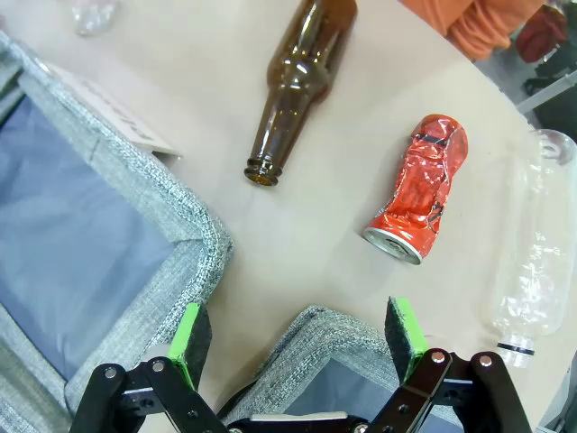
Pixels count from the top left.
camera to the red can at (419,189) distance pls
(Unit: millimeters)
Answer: The red can at (419,189) sits about 239 millimetres away.
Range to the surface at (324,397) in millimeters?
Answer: 236 millimetres or so.
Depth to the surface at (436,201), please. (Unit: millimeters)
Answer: Maybe 236 millimetres.
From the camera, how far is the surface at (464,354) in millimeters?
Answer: I'd estimate 269 millimetres.
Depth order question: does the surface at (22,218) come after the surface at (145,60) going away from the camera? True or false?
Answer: False.
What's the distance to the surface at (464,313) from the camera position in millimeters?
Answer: 273 millimetres.
